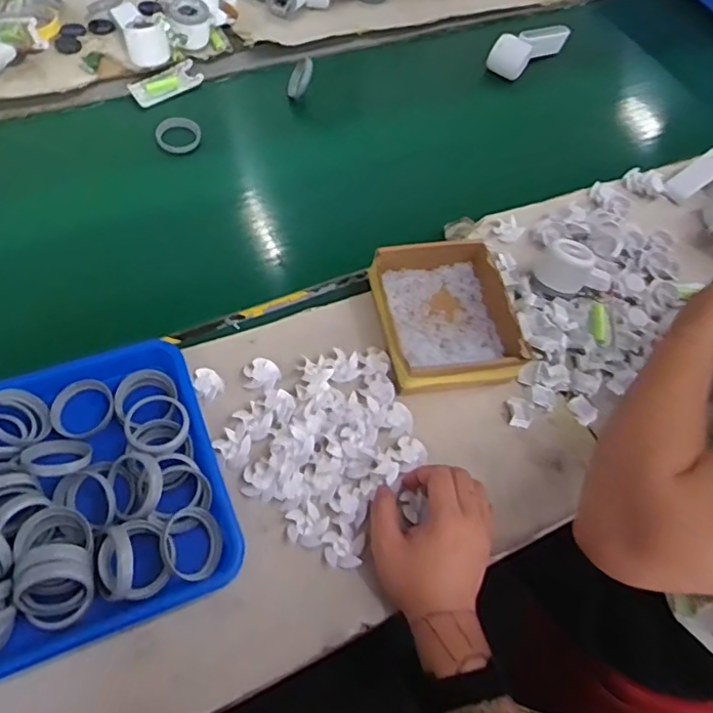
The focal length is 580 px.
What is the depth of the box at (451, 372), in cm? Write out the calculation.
Endpoints: (377, 316), (516, 317)
Physical size ≈ 16.3 cm
Size in pixels = sqrt((516 - 377)^2 + (317 - 316)^2) = 139 px
Depth = focal length * physical size / size in pixels = 580 * 16.3 / 139 = 68.0 cm
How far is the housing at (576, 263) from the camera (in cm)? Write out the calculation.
Endpoints: (532, 274), (609, 274)
Physical size ≈ 9.4 cm
Size in pixels = 609 - 532 = 77 px
Depth = focal length * physical size / size in pixels = 580 * 9.4 / 77 = 70.8 cm
